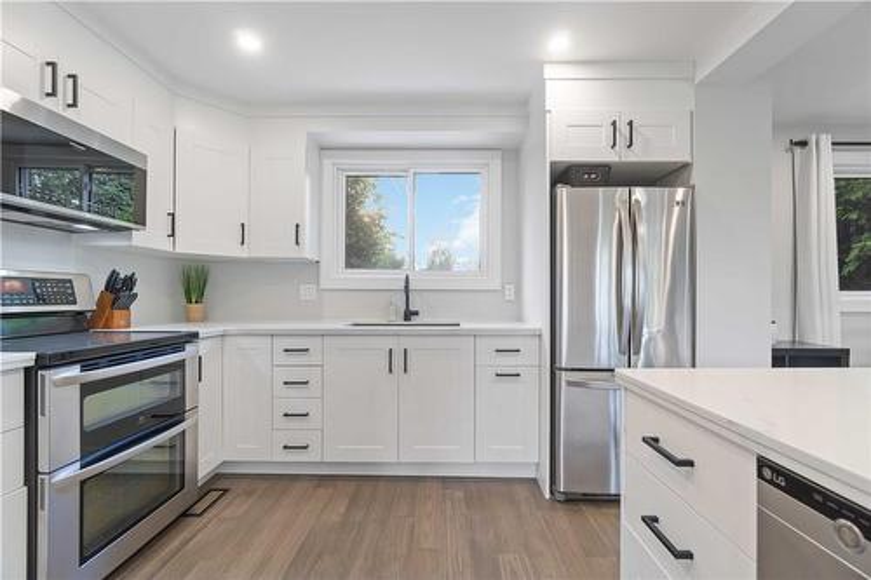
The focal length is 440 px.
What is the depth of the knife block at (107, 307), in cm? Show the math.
Opposite edges: (89, 318), (131, 318)
Actual span ≈ 21.8 cm
Span in pixels = 131 − 89 = 42 px
Distance from the camera = focal length × actual span ÷ span in pixels = 440 × 21.8 ÷ 42 = 228.4 cm
